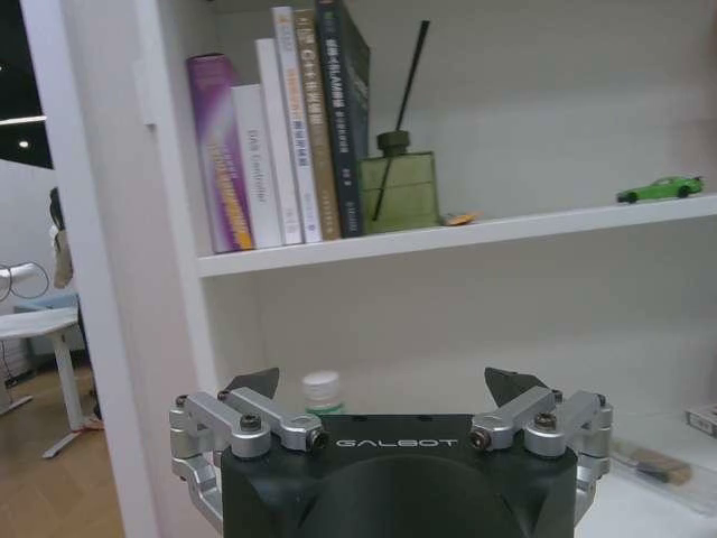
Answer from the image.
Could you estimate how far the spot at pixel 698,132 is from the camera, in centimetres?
About 65.8 centimetres
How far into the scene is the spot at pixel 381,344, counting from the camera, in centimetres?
About 67.3 centimetres
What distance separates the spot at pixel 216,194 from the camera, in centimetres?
About 46.4 centimetres
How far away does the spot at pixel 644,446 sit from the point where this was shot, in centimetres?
About 59.6 centimetres
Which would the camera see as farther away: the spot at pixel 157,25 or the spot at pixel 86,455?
The spot at pixel 86,455
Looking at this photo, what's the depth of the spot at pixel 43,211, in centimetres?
About 428.5 centimetres
